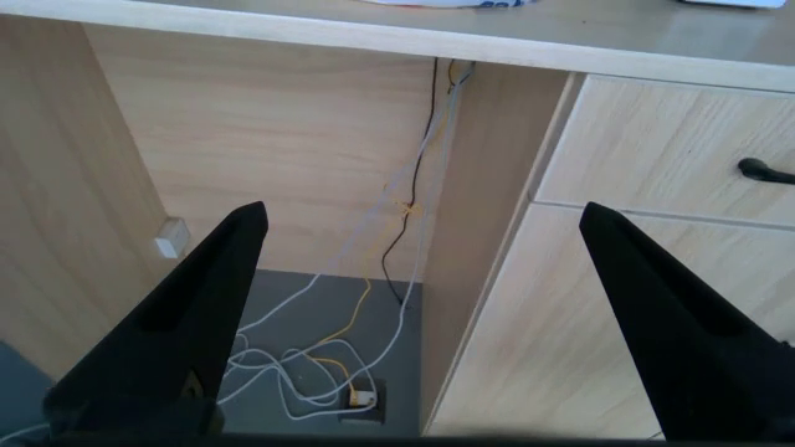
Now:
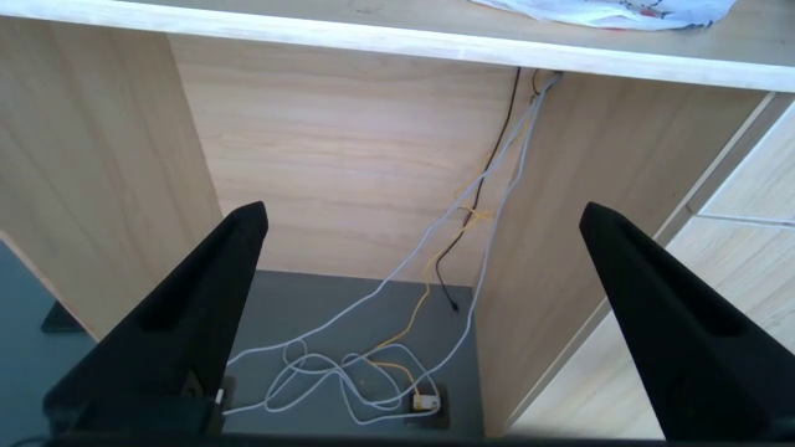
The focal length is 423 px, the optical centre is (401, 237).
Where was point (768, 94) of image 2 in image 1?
[569, 75]
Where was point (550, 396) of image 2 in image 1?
[460, 392]
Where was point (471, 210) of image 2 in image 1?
[404, 204]
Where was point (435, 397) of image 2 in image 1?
[372, 393]
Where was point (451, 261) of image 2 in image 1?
[397, 256]
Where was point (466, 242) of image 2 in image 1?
[408, 237]
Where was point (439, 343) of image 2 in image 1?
[382, 339]
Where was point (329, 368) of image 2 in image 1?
[268, 363]
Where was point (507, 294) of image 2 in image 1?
[437, 290]
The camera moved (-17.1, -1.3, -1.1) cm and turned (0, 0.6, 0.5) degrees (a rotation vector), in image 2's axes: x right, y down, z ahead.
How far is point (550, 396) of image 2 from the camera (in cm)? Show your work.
Same point in image 1: (460, 392)
Lens distortion: small
Corrected for the turn = (460, 392) rotated by (0, -0.6, -0.5) degrees = (457, 391)
Disparity in x = 457 - 550 = -93 px
Pixels from centre = 457 - 401 = 56 px
Depth = (focal length · move right - pixels from centre · move ahead) / disparity = (423 · (-17.1) - 56 · (-1.1)) / (-93) = (-7233.3 - (-61.6)) / (-93) = -7171.7 / (-93) = 77.1 cm
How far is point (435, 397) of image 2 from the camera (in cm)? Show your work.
Same point in image 1: (372, 393)
Lens distortion: small
Corrected for the turn = (372, 393) rotated by (0, -0.6, -0.5) degrees = (369, 393)
Disparity in x = 369 - 435 = -66 px
Pixels from centre = 369 - 401 = -32 px
Depth = (focal length · move right - pixels from centre · move ahead) / disparity = (423 · (-17.1) - (-32) · (-1.1)) / (-66) = (-7233.3 - 35.2) / (-66) = -7268.5 / (-66) = 110.1 cm
